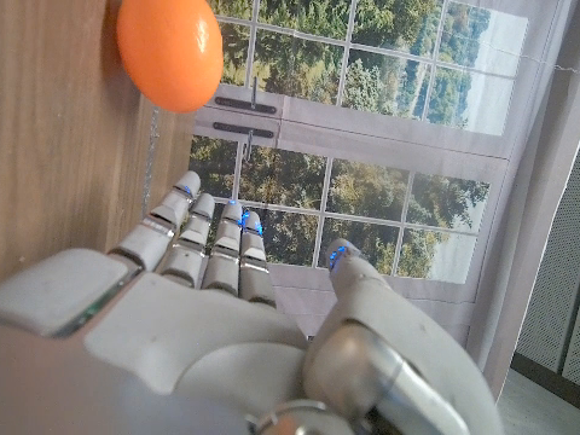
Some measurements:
How far away does the orange at x=168, y=51 sit from the point where this was shot? Use mm. A rough figure will do. Just the number.

175

Which one's further back, the spot at x=505, y=79 or the spot at x=544, y=389?

spot at x=544, y=389

Estimate the true distance between the orange at x=168, y=51 and the spot at x=394, y=125. Use mm. A rough figure will do. Just the number.

572

Quick one: depth of the spot at x=503, y=75? Use mm. A rough figure will do. Just the number.

683

distance camera the spot at x=394, y=125
Use mm. A rough figure will do. Just the number.

646

Does the spot at x=69, y=90 sit beyond the 300 millimeters mark from the camera? Write 1 for yes and 0 for no.

0

